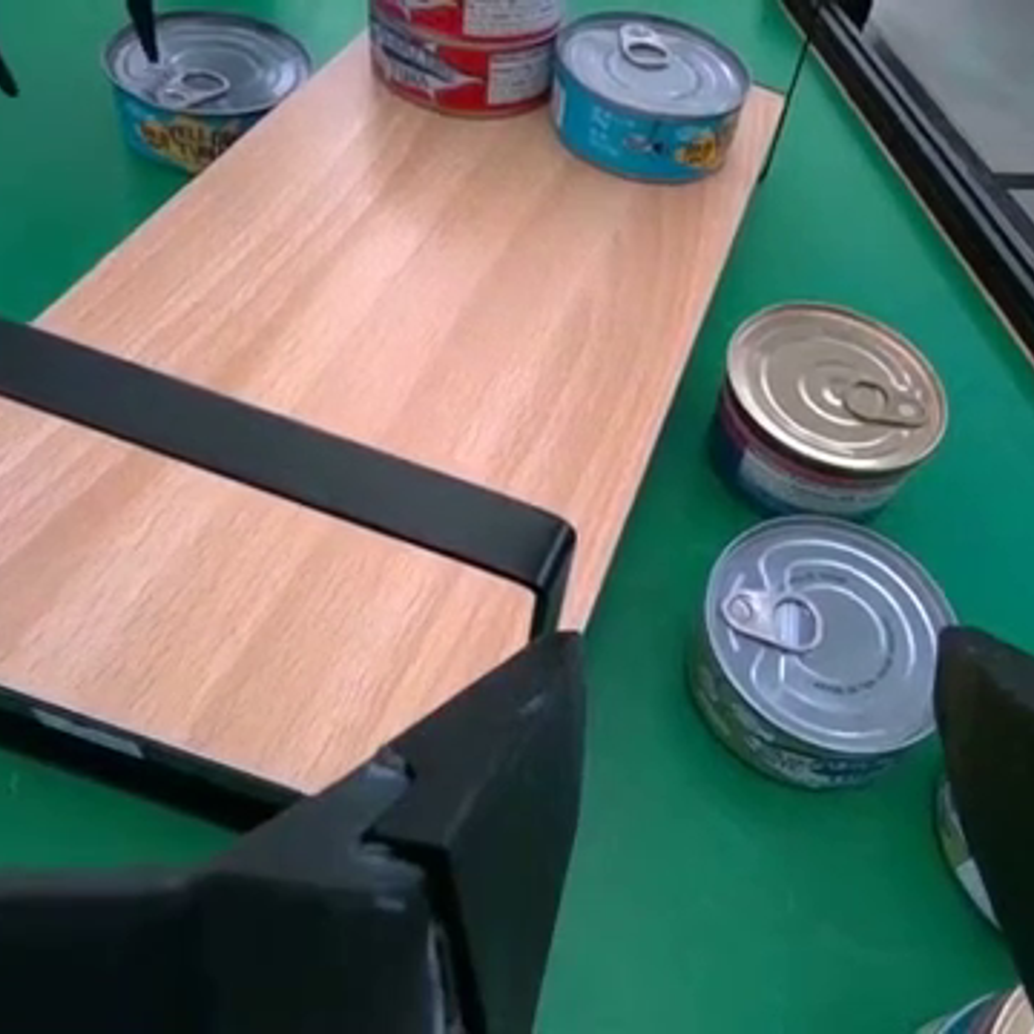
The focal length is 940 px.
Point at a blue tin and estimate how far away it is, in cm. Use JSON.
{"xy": [647, 93], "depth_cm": 39.0}
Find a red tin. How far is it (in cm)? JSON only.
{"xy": [460, 56], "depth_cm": 38.7}
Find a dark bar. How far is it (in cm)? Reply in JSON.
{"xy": [153, 432], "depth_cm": 12.0}
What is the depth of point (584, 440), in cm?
30.7
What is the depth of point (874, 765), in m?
0.286
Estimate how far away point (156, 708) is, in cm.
22.7
